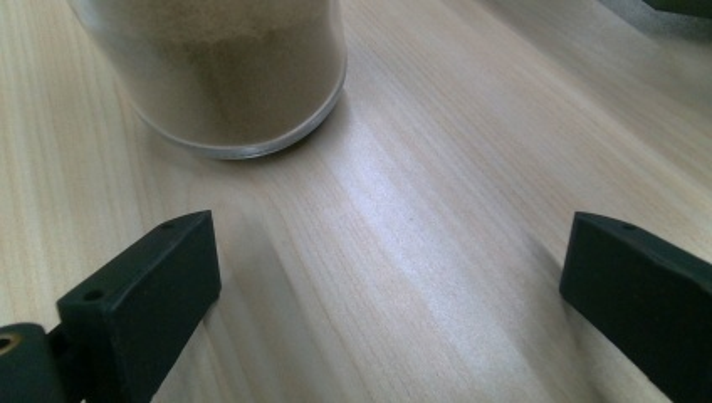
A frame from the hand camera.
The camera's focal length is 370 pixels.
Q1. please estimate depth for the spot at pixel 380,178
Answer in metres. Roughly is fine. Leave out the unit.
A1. 0.15

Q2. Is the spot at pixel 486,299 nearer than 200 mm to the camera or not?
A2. yes

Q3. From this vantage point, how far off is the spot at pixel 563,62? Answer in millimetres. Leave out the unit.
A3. 175

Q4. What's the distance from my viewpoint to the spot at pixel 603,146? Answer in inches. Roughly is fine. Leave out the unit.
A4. 6

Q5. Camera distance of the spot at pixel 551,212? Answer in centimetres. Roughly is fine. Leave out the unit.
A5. 14

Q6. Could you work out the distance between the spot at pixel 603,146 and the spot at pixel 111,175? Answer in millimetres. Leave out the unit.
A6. 204

